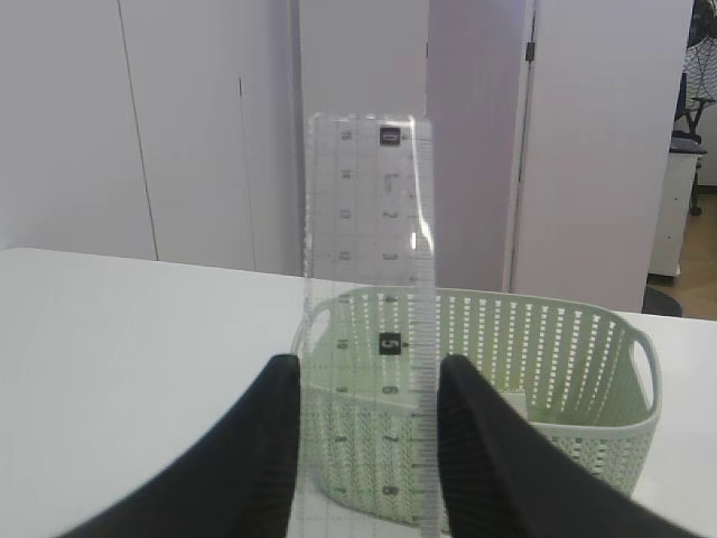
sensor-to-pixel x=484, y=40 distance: 148 cm
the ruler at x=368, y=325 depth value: 12 cm
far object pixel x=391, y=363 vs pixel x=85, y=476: pixel x=85, y=476
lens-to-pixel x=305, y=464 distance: 12 cm
